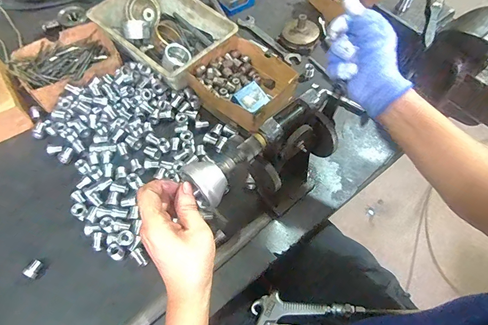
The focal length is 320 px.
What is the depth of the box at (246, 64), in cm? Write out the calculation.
Edge pixels: (201, 58), (282, 109)
Actual size ≈ 17.6 cm
Apparent size = √((282 − 201)² + (109 − 58)²) = 96 px
Depth = focal length × actual size ÷ apparent size = 320 × 17.6 ÷ 96 = 58.7 cm
